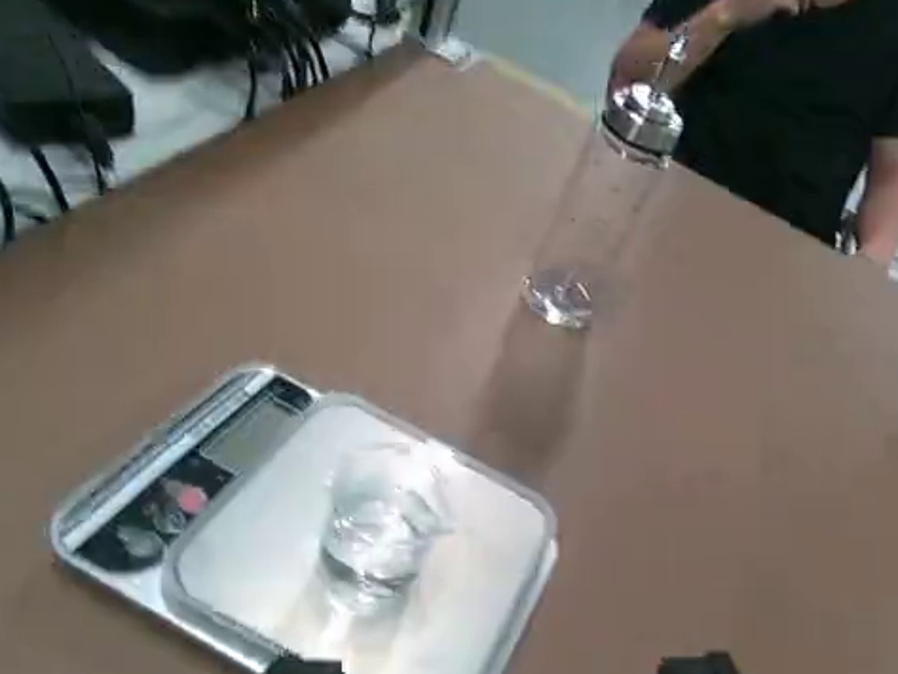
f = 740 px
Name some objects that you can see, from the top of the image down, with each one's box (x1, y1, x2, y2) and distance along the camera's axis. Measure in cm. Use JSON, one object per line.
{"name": "clear glass bottle", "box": [522, 32, 687, 328], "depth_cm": 49.1}
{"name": "clear glass cup", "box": [321, 442, 450, 611], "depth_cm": 36.3}

